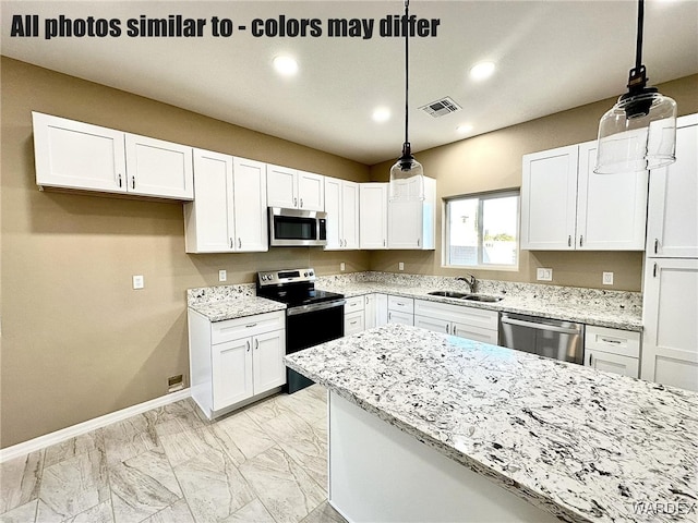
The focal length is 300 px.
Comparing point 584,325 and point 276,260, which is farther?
point 276,260

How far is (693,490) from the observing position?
0.67 metres

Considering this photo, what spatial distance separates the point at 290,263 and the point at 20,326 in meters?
2.30

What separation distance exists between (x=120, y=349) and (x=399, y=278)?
328 centimetres

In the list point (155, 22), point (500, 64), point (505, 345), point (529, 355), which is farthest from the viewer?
point (505, 345)

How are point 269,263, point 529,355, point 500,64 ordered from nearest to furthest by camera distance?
point 529,355
point 500,64
point 269,263

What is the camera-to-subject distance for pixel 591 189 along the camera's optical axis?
246 cm

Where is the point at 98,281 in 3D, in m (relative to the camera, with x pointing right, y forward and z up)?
(-2.01, 2.39, -0.16)

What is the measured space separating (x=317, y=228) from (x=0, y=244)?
98.5 inches

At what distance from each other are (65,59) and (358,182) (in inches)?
128

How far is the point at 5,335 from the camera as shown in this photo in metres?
2.05

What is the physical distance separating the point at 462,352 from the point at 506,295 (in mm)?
2124

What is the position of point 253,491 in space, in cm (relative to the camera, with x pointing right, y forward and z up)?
(-58, 180, -140)

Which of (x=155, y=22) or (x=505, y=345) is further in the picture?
(x=505, y=345)

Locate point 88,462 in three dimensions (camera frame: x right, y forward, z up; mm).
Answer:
(-1781, 2035, -1378)

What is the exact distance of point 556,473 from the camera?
0.73m

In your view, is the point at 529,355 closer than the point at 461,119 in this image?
Yes

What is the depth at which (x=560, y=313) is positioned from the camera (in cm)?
245

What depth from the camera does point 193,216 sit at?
2670mm

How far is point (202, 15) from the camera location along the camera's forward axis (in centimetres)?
169

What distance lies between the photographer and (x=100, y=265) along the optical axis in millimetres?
2400

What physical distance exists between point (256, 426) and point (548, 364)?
7.13ft

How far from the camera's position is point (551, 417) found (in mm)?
954
